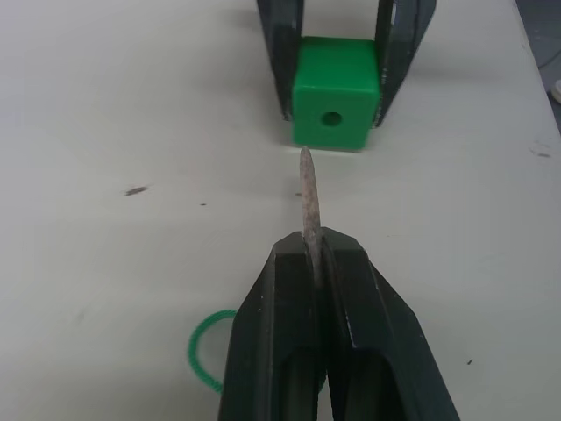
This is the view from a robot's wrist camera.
<question>Find the depth of the green block @ (333, 103). Use millimeters.</question>
<answer>Its depth is about 115mm.</answer>
<question>So how much further back is the point at (215, 96) than the point at (336, 115), then, in millimeters?</question>
<answer>21mm behind.</answer>
<question>Would the point at (359, 188) be more than 81mm from the camera in this shot?</question>
<answer>Yes.</answer>
